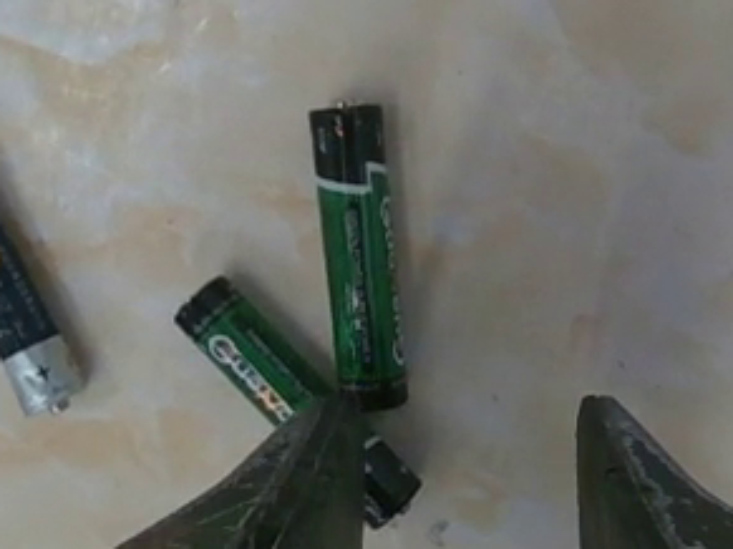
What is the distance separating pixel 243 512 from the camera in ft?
0.330

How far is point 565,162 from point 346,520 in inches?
2.24

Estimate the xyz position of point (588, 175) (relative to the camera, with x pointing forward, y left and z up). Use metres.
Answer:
(0.149, -0.031, 0.014)

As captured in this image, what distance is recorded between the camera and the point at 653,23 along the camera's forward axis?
0.143 meters

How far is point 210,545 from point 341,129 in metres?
0.070

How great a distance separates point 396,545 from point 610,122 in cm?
7.1

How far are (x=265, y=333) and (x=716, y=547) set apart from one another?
0.084 m

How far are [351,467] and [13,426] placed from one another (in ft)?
0.233

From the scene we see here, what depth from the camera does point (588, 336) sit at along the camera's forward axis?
15.3 cm

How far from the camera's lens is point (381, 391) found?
0.156 metres

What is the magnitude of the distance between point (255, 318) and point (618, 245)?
53mm

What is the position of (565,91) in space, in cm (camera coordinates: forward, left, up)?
(14.8, -2.8, 2.5)

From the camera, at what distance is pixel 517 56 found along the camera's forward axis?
14.8 cm

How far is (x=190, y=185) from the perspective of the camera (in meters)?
0.165

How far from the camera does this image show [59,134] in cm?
16.9

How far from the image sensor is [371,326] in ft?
0.505

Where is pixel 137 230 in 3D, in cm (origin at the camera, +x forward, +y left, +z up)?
(16.8, 3.4, 0.7)

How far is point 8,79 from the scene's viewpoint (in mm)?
169
